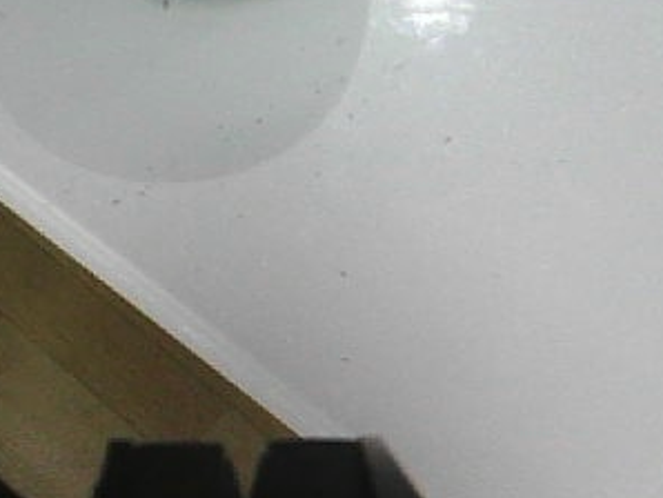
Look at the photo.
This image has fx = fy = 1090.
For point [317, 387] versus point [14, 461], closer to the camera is point [317, 387].
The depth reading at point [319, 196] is 0.375 meters.
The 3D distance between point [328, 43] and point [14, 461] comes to 0.830 meters.
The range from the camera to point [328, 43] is 0.395 meters.
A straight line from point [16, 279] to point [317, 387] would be 0.875 meters long.
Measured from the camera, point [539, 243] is 0.374 meters away.
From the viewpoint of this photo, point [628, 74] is 0.397 meters away.
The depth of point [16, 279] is 1.162 meters.
